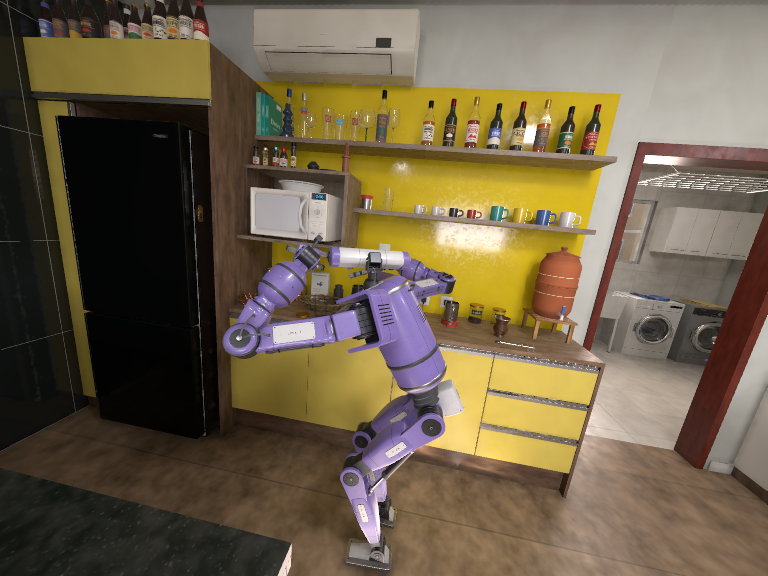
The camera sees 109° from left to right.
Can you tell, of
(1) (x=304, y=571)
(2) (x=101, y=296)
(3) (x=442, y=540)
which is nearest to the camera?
(1) (x=304, y=571)

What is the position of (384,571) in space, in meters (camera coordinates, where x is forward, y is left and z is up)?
(1.210, -0.002, -1.249)

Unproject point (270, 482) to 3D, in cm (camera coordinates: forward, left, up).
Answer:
(157.0, 64.9, -111.2)

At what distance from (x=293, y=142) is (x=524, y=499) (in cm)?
253.8

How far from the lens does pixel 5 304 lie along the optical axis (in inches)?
60.55

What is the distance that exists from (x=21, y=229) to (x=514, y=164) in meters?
2.942

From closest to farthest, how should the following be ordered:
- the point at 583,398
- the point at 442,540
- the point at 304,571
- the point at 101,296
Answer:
the point at 304,571
the point at 442,540
the point at 583,398
the point at 101,296

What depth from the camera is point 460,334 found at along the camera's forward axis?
1677 mm

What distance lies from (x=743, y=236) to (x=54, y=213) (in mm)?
7254

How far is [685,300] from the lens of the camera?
406.6 centimetres

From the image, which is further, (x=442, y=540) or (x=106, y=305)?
(x=106, y=305)

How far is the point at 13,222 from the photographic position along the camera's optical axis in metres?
1.529

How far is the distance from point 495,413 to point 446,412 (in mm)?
672

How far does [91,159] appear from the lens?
1.449 meters

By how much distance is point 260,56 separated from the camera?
1.719 metres

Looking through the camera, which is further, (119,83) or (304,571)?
(119,83)

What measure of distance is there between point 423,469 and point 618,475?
1.346 metres

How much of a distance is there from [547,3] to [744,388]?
2.772 metres

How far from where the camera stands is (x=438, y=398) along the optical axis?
3.643 ft

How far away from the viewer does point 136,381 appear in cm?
171.0

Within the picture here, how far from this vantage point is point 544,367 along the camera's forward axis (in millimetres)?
1515

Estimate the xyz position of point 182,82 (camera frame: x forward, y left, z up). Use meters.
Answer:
(1.396, 1.025, 1.045)

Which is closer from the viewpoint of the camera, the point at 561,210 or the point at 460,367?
the point at 460,367
